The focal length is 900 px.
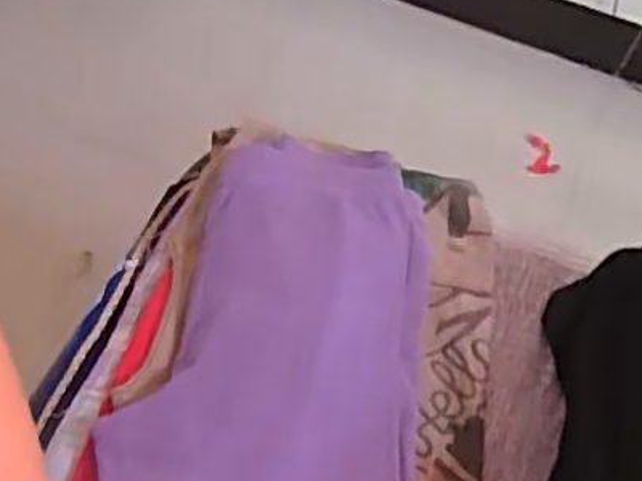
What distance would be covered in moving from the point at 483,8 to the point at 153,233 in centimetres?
125.8

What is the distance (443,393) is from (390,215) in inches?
6.91

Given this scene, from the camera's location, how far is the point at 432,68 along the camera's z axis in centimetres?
195.7

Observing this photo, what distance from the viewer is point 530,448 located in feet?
2.739

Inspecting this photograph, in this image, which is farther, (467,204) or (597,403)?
(467,204)

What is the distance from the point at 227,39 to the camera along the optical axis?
204.2cm

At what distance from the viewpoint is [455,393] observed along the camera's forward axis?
842 mm

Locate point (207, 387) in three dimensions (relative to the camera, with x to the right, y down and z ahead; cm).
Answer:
(-10.0, 13.0, 79.0)

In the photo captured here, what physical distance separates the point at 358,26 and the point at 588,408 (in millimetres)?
1360

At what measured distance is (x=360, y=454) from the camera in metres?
0.763

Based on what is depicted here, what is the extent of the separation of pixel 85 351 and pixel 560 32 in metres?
1.400

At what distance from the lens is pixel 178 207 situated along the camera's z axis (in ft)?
3.046

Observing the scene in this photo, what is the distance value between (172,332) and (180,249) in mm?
107

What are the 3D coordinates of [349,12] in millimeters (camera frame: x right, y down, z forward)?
(57, -498, 2021)

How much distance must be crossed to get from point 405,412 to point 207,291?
0.682 feet

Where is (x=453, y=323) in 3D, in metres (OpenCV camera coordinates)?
(0.124, 0.079, 0.880)

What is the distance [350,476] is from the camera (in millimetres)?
753

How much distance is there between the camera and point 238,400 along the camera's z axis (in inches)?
30.92

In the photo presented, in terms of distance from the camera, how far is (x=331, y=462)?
29.84 inches

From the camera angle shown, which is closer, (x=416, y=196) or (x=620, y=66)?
(x=416, y=196)

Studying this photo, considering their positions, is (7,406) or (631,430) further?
(631,430)

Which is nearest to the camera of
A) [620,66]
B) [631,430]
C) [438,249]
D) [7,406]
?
[7,406]

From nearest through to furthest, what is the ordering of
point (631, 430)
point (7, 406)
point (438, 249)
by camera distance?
point (7, 406)
point (631, 430)
point (438, 249)
